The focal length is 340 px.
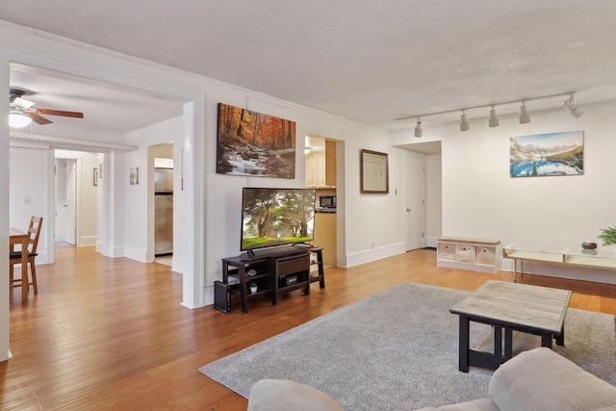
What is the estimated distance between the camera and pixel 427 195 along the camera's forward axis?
8.15 meters

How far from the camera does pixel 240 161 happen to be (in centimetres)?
402

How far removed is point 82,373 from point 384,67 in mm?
3631

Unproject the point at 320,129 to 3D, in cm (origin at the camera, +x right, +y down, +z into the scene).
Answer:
(20, -118, 522)

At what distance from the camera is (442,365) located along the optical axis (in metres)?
2.36

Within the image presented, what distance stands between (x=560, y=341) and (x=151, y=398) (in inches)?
117

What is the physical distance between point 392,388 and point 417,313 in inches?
58.4

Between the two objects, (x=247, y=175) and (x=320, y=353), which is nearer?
(x=320, y=353)

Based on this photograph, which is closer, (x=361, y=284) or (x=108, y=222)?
(x=361, y=284)

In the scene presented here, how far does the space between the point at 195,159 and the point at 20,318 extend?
229 centimetres

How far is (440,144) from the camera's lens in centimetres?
686

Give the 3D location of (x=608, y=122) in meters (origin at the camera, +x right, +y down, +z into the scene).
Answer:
(4.21, -1.16, 4.71)

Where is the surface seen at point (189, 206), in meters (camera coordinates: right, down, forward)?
(-1.29, 0.01, 3.66)

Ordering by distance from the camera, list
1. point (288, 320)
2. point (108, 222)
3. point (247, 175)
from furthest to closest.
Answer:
point (108, 222), point (247, 175), point (288, 320)

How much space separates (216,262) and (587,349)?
3469 millimetres

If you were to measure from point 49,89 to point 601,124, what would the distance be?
7229mm

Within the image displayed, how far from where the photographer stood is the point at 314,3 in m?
2.27

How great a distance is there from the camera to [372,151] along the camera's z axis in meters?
6.27

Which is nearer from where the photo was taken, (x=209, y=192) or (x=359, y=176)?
(x=209, y=192)

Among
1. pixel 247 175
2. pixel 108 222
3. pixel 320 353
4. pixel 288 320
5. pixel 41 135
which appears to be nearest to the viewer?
pixel 320 353

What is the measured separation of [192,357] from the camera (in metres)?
2.51

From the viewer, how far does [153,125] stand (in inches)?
239

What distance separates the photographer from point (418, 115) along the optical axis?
5465mm
